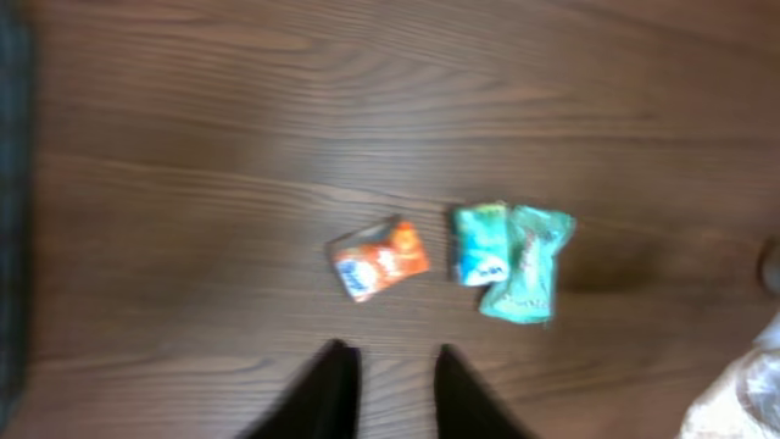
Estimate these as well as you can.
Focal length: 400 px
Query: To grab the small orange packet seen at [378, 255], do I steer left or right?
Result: Left
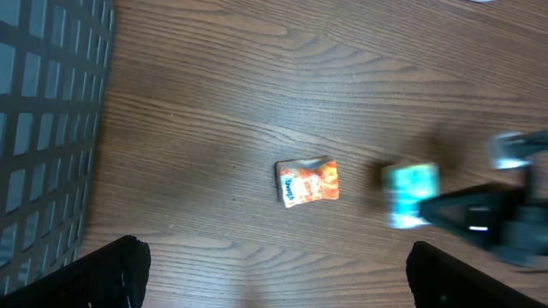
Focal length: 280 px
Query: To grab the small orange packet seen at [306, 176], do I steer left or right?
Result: Right
